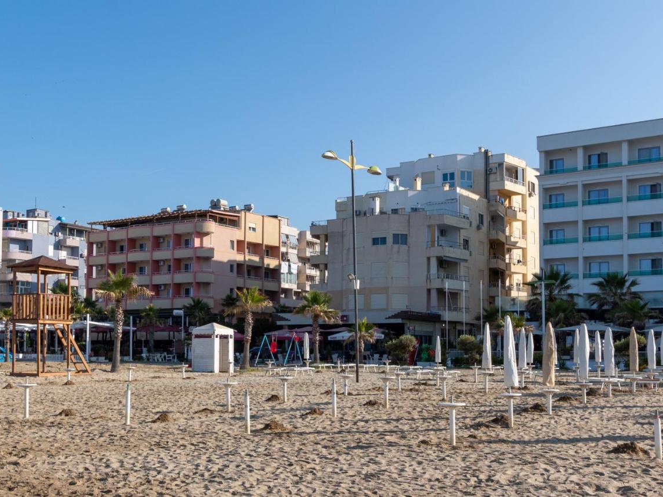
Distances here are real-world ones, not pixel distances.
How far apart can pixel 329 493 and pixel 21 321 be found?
27597 mm

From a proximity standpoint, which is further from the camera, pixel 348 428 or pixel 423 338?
pixel 423 338

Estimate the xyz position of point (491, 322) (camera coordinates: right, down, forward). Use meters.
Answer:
(11.89, 5.51, 62.24)

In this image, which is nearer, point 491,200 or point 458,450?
point 458,450

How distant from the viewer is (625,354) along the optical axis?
153ft

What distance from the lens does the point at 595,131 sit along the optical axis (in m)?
67.7

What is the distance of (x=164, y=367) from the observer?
48.9 metres

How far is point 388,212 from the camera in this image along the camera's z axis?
72797 mm

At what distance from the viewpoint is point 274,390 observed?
2804 centimetres

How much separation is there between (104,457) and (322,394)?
1278cm

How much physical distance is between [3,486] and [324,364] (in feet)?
114

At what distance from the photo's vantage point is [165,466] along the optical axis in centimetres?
1316

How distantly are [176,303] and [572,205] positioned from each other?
3596cm

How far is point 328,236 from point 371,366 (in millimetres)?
29839

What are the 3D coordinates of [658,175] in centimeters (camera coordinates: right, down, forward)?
(2524, -568, 6461)

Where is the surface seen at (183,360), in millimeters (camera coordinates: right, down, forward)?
(-10465, 7912, 59158)

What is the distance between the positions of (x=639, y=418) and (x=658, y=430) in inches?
253

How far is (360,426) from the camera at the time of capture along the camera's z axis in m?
17.9

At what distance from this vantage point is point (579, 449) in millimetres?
14619

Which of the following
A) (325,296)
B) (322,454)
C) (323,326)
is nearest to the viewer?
(322,454)

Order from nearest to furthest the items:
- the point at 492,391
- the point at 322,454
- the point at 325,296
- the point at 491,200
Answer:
the point at 322,454
the point at 492,391
the point at 325,296
the point at 491,200

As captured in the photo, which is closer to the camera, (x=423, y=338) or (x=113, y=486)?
(x=113, y=486)

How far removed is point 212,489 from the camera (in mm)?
11466
